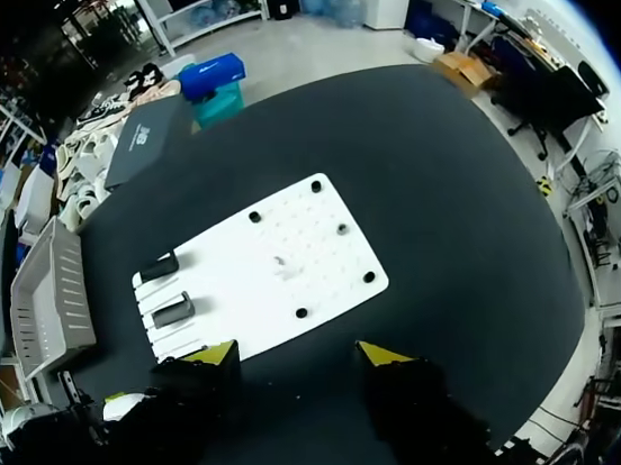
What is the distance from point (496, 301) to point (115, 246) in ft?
1.87

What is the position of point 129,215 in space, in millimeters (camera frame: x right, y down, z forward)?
(-289, -36, 302)

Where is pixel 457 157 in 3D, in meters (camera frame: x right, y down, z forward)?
(0.226, -0.120, 0.304)

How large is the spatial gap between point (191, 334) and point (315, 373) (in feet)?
0.49

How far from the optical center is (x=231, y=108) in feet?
3.30

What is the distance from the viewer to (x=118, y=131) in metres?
0.55

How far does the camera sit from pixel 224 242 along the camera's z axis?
0.27 metres

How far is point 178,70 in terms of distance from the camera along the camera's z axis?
3.265ft

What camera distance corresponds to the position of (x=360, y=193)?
11.32 inches

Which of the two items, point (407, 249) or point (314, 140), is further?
point (314, 140)

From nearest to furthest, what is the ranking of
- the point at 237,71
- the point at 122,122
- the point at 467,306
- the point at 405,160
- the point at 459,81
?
1. the point at 467,306
2. the point at 405,160
3. the point at 122,122
4. the point at 237,71
5. the point at 459,81

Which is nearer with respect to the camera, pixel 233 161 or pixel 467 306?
pixel 467 306

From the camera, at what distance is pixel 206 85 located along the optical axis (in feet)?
3.12

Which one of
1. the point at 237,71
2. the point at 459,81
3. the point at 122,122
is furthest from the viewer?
the point at 459,81

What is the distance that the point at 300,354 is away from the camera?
232 millimetres

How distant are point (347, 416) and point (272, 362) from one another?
0.11m

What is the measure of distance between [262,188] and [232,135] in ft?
0.38

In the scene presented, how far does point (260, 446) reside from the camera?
194 millimetres

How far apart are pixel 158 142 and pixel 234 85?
2.364 ft

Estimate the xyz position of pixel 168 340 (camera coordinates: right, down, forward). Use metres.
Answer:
(-0.176, 0.131, 0.232)

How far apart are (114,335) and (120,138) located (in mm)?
610

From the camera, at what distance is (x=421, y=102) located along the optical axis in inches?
13.52
